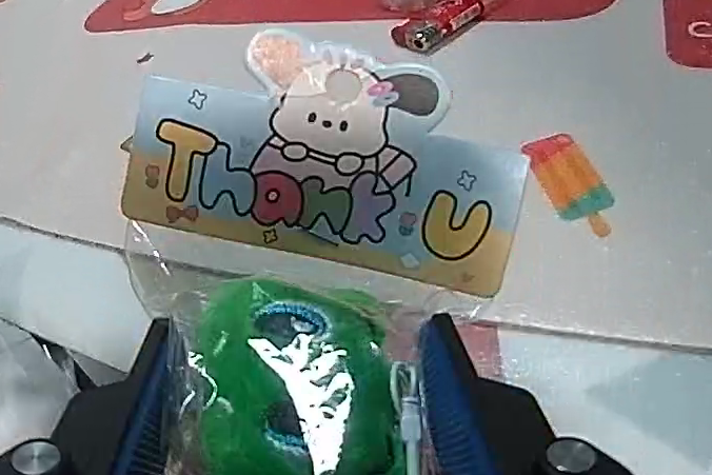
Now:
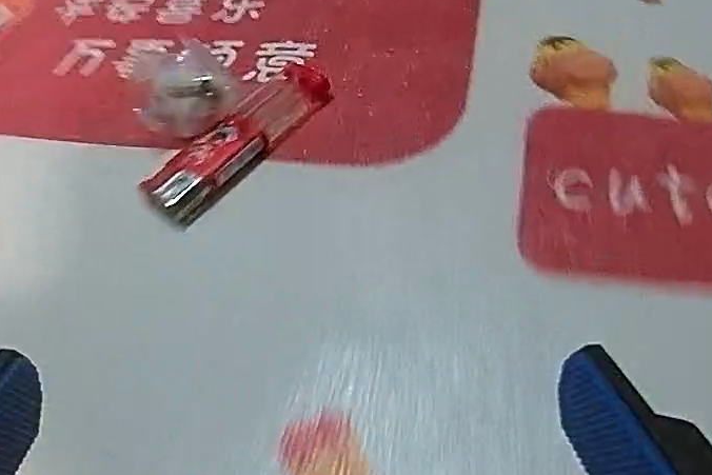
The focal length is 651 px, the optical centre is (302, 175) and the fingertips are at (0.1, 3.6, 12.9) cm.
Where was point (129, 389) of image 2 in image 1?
[401, 135]
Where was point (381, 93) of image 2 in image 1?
out of view
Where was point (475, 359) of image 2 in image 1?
[648, 109]
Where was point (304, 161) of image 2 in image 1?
[510, 20]
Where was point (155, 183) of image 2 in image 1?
[403, 30]
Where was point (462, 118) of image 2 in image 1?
out of view
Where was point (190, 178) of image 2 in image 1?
[431, 23]
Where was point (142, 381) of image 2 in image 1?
[411, 130]
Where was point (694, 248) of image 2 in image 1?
out of view
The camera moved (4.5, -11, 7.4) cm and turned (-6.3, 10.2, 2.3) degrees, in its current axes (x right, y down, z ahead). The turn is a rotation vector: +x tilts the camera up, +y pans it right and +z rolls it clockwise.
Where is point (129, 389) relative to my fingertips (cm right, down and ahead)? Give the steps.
Same point in image 1: (401, 135)
Lens distortion: significant, but it mostly cancels in the depth
With the camera's turn undone = (401, 135) rotated by (6.3, -10.2, -2.3) degrees = (282, 61)
Parallax in y = 61 - 389 = -328 px
Pixels from centre = 61 - 175 = -114 px
Depth = (focal length * move down - pixels from centre * move ahead) / parallax = (651 * (-11) - (-114) * 7.4) / (-328) = (-7161 - (-843.6)) / (-328) = -6317.4 / (-328) = 19.3 cm
Right of the camera ~ -5.5 cm
Down from the camera ~ 6.8 cm
From the fingertips = (right, down, depth) - fingertips = (-5.5, 6.8, 19.3) - (0.1, 3.6, 12.9) = (-5.6, 3.2, 6.4) cm
Between the fingers? no
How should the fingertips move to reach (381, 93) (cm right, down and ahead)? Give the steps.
Same point in image 1: out of view, so can't triangulate
Depth ~ 25.8 cm
Right of the camera = (x - centre x) * depth / focal length = (381 - 302) * 25.8 / 651 = 3.1 cm
Down from the camera = (y - centre y) * depth / focal length = (93 - 175) * 25.8 / 651 = -3.2 cm
From the fingertips = (right, down, depth) - fingertips = (3.1, -3.2, 25.8) - (0.1, 3.6, 12.9) = (3.0, -6.8, 12.9) cm
Between the fingers? no
